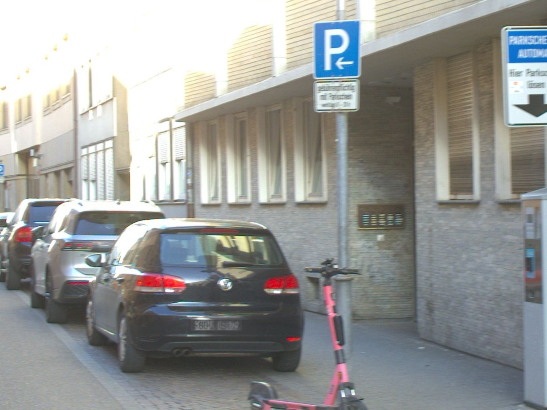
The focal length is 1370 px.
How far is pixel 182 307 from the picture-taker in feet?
40.6

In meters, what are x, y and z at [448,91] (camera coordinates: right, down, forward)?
(1.86, -1.20, 14.60)

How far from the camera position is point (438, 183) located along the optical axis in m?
15.1

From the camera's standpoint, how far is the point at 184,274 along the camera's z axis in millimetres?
12547

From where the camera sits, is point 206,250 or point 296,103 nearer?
point 206,250

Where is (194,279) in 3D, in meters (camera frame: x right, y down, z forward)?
(-0.73, 0.68, 12.56)

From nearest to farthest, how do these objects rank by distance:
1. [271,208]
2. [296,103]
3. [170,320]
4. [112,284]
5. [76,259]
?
[170,320]
[112,284]
[76,259]
[296,103]
[271,208]

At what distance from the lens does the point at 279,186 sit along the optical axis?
21511 millimetres

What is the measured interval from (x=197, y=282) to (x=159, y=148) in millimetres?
18094

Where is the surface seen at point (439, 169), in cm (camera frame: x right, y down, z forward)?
(181, -39, 1496)

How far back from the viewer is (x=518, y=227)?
12.7 m

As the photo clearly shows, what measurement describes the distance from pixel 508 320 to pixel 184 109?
51.2 ft

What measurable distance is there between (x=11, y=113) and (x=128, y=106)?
107ft

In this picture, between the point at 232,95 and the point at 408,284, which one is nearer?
the point at 408,284

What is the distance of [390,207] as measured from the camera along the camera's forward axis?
1785 centimetres

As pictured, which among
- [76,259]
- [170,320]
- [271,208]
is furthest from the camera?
[271,208]

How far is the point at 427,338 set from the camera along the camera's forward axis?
16080 millimetres

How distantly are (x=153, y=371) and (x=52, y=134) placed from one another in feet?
134

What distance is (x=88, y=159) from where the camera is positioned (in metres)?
41.4

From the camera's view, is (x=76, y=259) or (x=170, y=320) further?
(x=76, y=259)

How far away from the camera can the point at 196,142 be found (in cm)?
2665

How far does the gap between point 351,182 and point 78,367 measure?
596 centimetres

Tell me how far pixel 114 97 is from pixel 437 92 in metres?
23.5
